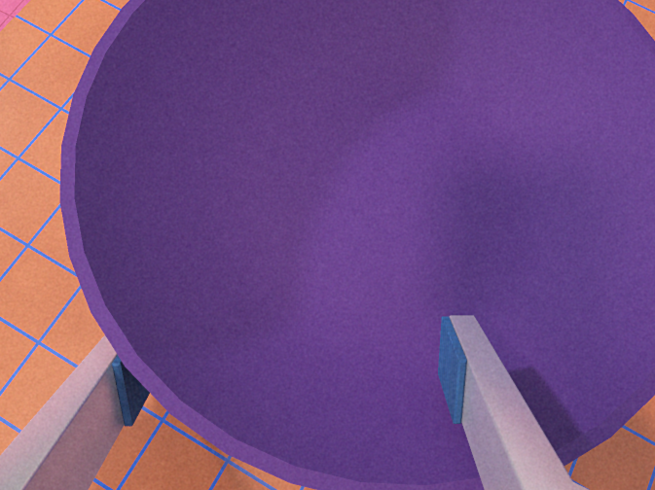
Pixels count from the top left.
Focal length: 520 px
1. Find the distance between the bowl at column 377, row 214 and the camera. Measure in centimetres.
14.1 cm
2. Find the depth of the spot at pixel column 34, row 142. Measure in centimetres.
14.6 cm
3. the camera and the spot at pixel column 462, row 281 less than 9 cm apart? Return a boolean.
False
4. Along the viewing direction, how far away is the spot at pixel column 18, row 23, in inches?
6.2 in
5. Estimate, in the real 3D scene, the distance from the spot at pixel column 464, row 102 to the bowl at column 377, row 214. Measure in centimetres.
4.5 cm
